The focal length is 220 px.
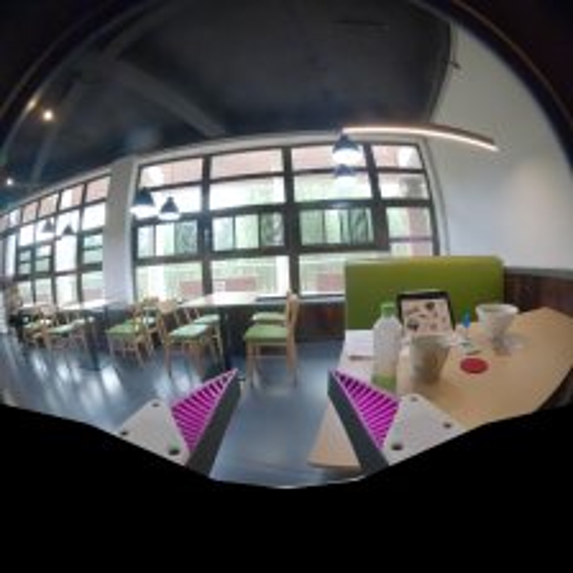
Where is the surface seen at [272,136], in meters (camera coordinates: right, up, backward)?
(-0.222, 2.294, -2.900)

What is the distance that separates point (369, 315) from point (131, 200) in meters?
3.62

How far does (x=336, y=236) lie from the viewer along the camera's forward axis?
3195mm

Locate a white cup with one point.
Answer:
(494, 323)

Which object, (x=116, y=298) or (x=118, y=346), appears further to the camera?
(x=116, y=298)

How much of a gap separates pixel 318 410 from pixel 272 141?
363.1 centimetres

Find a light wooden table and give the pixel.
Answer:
(512, 384)

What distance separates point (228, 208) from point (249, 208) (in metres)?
0.33

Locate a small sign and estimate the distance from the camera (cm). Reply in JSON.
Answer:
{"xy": [425, 310], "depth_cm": 76.3}

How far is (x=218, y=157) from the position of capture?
10.473 ft

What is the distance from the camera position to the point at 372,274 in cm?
136.0

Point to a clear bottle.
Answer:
[387, 346]

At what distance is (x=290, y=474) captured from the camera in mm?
871

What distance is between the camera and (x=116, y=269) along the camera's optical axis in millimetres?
2656

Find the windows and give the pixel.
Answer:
[257,226]

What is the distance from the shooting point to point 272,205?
3.27 metres

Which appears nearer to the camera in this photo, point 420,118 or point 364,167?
point 420,118

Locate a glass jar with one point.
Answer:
(425, 361)

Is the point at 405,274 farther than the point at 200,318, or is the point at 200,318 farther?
the point at 200,318

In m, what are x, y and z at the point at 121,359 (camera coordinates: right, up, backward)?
(-2.203, -0.984, -2.240)

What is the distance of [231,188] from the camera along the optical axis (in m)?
3.27

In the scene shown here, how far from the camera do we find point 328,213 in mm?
3181

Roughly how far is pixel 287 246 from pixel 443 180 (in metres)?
2.63
